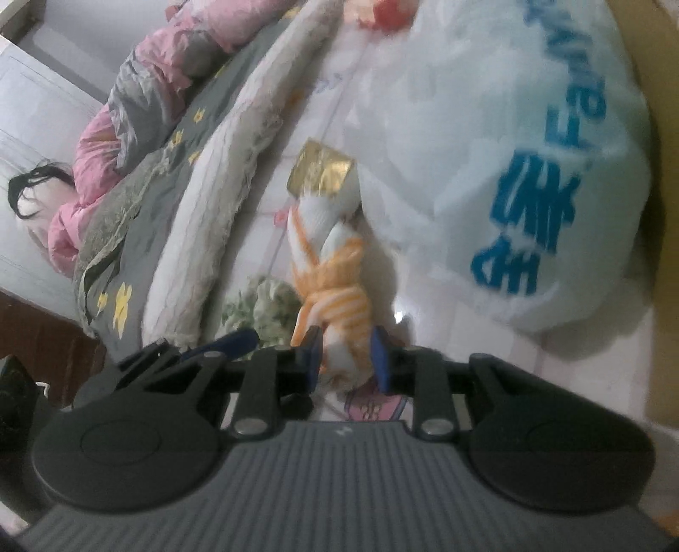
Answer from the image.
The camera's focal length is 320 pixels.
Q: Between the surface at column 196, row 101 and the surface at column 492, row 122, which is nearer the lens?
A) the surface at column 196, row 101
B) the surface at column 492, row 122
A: B
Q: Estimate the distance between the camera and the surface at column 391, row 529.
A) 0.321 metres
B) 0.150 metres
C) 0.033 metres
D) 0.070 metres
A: C
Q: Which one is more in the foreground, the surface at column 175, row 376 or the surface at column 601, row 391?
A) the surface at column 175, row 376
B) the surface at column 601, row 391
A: A
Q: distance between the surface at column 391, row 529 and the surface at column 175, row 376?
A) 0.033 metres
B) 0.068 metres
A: B
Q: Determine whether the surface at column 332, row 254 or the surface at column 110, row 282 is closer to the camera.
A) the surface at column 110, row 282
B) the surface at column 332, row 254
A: B
